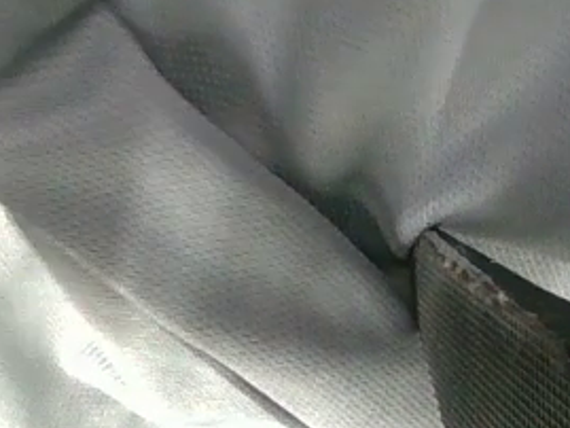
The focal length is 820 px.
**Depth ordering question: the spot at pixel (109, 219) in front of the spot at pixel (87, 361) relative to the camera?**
Yes.

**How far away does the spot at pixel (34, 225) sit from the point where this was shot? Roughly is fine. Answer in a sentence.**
It's roughly 14 cm from the lens.

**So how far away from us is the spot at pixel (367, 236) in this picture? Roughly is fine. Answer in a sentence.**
It's roughly 15 cm from the lens.

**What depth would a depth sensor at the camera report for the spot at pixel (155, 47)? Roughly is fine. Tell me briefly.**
13 cm from the camera.

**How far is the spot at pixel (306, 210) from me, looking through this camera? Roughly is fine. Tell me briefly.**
Looks like 14 cm.

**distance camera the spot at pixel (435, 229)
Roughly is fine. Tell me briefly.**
Close to 14 cm.

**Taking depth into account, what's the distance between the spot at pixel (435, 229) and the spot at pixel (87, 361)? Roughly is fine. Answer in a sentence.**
It comes to 8 cm.

